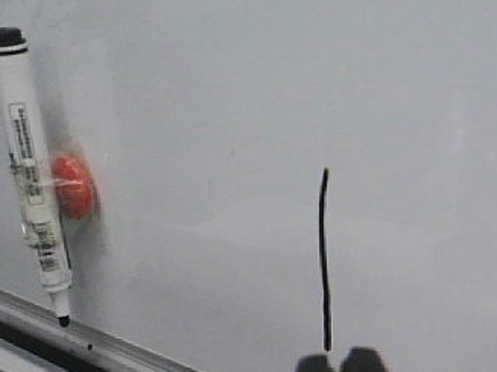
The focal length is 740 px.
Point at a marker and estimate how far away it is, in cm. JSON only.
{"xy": [6, 46], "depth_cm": 29.5}
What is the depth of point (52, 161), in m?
0.328
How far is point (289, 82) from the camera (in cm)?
24.7
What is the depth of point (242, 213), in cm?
28.3
